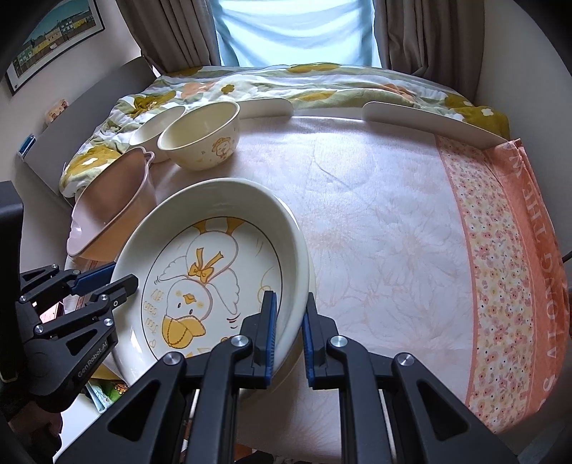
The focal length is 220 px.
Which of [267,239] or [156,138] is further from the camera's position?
[156,138]

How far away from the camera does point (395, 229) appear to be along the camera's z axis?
0.188 m

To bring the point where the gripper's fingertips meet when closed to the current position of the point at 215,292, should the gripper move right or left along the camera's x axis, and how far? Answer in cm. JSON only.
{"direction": "left", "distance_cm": 5.3}

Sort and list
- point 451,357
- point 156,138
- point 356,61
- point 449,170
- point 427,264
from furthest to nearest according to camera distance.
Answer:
point 356,61 > point 156,138 > point 449,170 > point 427,264 > point 451,357

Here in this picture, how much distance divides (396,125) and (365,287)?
0.819 feet

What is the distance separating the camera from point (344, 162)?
0.238m

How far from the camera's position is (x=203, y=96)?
0.825 m

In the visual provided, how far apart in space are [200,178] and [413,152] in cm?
28.3

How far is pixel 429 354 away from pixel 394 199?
0.502ft

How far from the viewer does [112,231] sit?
167 mm

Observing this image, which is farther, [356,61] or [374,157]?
[356,61]

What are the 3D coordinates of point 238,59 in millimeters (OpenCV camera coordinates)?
(-336, -1298, 1107)

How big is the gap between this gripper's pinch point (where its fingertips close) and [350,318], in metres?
0.059

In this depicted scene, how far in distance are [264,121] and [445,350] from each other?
1.197 feet

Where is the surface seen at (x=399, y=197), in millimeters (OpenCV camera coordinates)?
(118, -48, 204)

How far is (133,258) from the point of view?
0.548 feet

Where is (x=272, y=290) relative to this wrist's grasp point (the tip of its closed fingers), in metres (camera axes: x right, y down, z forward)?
(-0.010, -0.006, 0.010)

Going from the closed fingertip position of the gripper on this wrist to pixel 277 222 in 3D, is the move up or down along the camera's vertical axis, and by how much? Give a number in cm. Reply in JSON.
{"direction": "up", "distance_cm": 5.0}

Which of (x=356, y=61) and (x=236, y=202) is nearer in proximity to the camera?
(x=236, y=202)

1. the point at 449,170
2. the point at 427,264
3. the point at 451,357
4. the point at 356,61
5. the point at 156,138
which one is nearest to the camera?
the point at 451,357

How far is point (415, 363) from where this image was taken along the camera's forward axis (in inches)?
2.37

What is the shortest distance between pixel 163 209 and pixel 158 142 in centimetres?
12.6

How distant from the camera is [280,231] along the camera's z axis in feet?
0.458

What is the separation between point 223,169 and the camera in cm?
26.2

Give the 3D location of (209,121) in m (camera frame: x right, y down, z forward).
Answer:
(-0.112, -0.178, 0.270)

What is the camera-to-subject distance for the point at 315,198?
0.217 metres

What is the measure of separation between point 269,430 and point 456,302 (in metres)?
0.185
